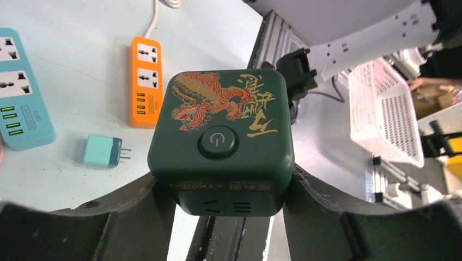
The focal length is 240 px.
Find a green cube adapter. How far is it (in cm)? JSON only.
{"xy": [221, 141], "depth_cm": 8.8}
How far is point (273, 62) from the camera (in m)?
0.637
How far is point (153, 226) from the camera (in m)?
0.093
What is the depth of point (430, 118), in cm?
293.2
